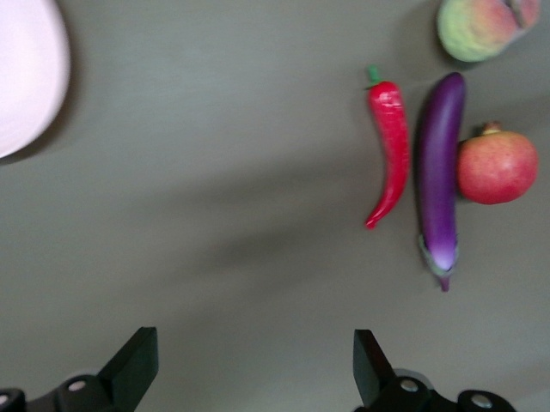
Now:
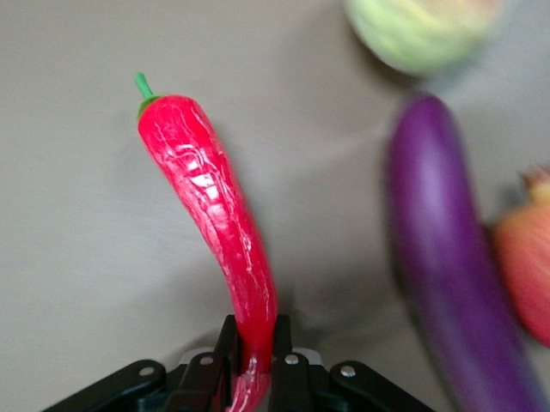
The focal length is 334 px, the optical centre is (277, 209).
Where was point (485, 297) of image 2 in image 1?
[448, 170]
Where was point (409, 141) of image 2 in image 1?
[442, 96]
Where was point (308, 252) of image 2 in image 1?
[380, 135]
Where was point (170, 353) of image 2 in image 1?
[312, 165]
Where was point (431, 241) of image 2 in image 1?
[435, 142]
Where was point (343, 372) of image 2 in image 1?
on the gripper
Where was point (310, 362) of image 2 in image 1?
on the gripper
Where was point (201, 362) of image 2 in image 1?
on the gripper
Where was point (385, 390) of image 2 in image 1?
on the gripper
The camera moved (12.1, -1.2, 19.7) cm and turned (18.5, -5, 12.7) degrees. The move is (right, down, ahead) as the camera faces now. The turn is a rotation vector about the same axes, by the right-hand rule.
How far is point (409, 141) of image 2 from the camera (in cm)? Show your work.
Same point in image 1: (442, 96)
Lens distortion: small
With the camera's turn undone = (442, 96) rotated by (-18.5, 5, -12.7) degrees = (450, 170)
Parallax in x = 450 - 409 = 41 px
Pixels from centre = 450 - 277 = 173 px
Depth = (focal length * move right - pixels from centre * move ahead) / parallax = (334 * 12.1 - 173 * 19.7) / 41 = (4041.4 - 3408.1) / 41 = 633.3 / 41 = 15.4 cm
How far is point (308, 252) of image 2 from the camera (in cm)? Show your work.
Same point in image 1: (380, 135)
Lens distortion: small
With the camera's turn undone = (380, 135) rotated by (-18.5, 5, -12.7) degrees = (402, 219)
Parallax in x = 402 - 308 = 94 px
Pixels from centre = 402 - 277 = 125 px
Depth = (focal length * move right - pixels from centre * move ahead) / parallax = (334 * 12.1 - 125 * 19.7) / 94 = (4041.4 - 2462.5) / 94 = 1578.9 / 94 = 16.8 cm
